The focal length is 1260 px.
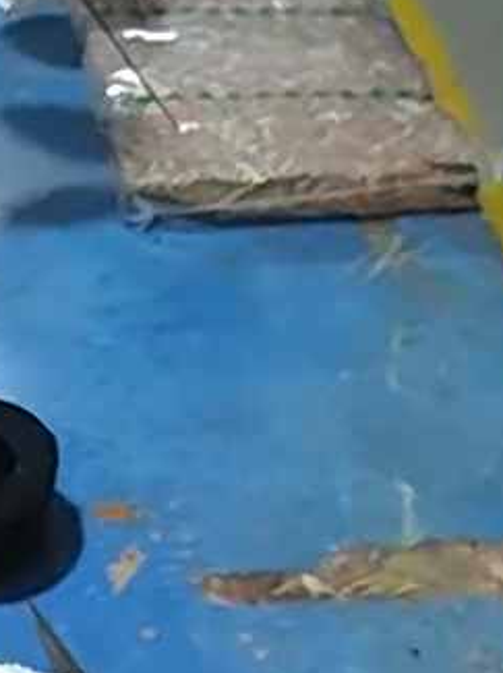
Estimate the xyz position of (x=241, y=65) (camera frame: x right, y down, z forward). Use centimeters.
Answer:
(-1.2, -29.5, 138.5)

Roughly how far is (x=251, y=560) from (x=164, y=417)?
0.15m

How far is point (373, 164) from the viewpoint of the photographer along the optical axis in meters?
1.24

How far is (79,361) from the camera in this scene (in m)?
1.03

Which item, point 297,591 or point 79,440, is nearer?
point 297,591

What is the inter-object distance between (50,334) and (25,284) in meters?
0.07

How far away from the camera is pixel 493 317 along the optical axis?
115.0cm

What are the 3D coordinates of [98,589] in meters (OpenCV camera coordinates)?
(-0.105, 0.173, 0.852)

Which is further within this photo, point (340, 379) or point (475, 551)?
point (340, 379)

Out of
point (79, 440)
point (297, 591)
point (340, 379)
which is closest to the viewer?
point (297, 591)

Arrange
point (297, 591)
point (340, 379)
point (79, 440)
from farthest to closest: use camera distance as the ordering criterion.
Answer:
1. point (340, 379)
2. point (79, 440)
3. point (297, 591)

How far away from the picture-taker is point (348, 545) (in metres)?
0.91

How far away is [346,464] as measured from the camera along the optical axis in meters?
0.97

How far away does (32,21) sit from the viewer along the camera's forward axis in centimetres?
154.9

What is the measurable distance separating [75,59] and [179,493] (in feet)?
2.36

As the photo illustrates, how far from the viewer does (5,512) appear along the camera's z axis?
2.691 ft

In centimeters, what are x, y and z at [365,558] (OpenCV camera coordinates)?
(8.1, 15.8, 89.8)

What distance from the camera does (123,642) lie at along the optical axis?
819 mm

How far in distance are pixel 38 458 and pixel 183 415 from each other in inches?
7.02

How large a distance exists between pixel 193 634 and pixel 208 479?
14.3cm

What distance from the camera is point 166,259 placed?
117.3 cm

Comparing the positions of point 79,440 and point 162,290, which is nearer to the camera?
point 79,440

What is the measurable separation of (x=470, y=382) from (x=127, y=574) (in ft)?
1.21
